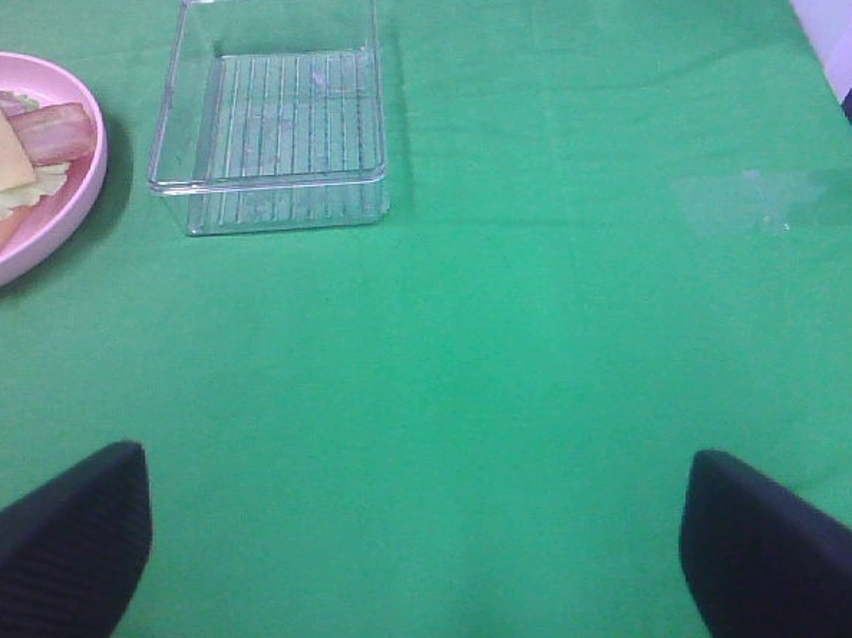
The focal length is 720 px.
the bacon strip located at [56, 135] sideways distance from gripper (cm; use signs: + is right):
-21.4
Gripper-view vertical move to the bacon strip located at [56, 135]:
up
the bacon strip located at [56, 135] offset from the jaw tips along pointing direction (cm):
35.2
